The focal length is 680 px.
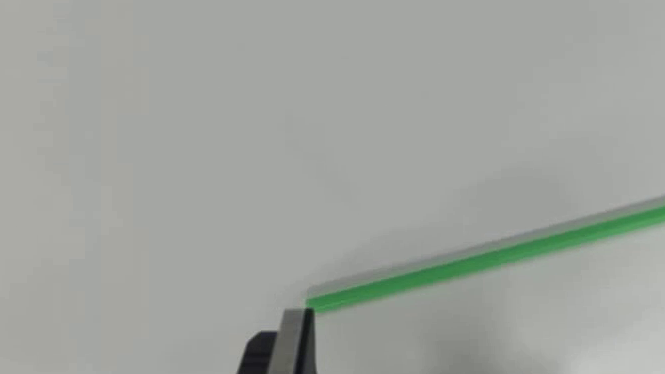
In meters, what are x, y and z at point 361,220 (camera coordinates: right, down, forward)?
(0.016, 0.018, 0.358)

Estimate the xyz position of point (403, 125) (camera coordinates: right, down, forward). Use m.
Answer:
(0.036, -0.030, 0.343)

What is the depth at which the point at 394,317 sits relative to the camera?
371 mm

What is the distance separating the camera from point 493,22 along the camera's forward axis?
0.326 metres

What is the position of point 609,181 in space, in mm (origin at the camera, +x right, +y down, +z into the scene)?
(139, -3, 340)

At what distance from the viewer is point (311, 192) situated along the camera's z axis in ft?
1.169

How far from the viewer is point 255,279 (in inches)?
14.66

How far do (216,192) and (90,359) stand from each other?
130 millimetres

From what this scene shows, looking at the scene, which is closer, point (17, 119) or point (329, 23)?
point (329, 23)

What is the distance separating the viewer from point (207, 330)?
0.383 meters

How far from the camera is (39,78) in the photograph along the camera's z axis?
0.355m

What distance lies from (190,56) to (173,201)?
0.247ft

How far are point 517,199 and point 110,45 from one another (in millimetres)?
216

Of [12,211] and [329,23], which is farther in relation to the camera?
[12,211]

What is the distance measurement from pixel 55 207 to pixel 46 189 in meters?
0.010

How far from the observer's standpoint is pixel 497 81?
0.333 m

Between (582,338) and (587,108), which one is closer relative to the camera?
(587,108)

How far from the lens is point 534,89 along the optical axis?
0.332m

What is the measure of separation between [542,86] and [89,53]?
22.1 cm

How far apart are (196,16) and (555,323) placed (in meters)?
0.243

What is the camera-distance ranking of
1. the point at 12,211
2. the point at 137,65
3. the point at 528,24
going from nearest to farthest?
the point at 528,24
the point at 137,65
the point at 12,211

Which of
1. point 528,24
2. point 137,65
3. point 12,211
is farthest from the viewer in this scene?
point 12,211

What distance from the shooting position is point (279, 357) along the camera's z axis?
0.132 meters
